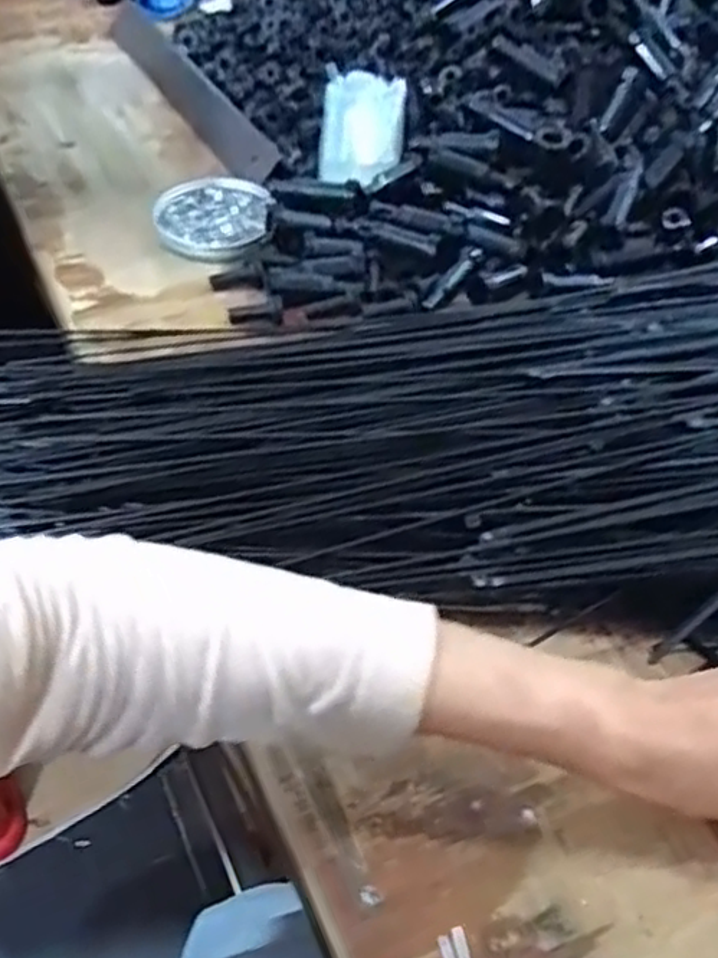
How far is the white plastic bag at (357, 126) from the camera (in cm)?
68.8
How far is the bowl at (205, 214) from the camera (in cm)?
66.7
